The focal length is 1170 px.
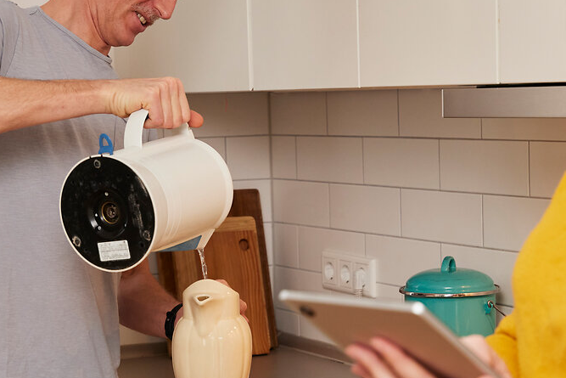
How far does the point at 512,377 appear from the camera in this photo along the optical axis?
3.43 ft

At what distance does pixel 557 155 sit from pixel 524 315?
1206 mm

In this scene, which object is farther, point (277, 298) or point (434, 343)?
point (277, 298)

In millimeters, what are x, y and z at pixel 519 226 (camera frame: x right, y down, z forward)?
(447, 71, 2205)

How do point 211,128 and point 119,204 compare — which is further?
point 211,128

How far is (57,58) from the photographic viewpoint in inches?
72.7

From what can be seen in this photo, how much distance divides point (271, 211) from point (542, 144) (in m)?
1.00

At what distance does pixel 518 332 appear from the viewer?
978 millimetres

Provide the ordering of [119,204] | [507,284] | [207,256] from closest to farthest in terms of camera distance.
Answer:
[119,204]
[507,284]
[207,256]

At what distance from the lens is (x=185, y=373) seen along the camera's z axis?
76.2 inches

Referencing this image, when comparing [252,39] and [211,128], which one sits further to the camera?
[211,128]

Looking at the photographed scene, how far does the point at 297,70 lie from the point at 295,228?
770 mm

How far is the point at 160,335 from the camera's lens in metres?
2.02

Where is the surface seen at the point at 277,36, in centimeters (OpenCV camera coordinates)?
(-1, -29, 227)

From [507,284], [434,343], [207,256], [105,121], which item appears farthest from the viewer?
[207,256]

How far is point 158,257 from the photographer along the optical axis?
109 inches

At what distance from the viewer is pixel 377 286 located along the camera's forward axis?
8.56 ft

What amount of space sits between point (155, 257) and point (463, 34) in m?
1.30

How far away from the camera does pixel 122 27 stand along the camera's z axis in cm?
194

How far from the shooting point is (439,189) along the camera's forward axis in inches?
95.7

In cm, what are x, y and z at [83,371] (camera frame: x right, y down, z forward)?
(-31, 28, 180)

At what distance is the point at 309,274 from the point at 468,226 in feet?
2.00

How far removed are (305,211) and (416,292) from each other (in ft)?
2.66
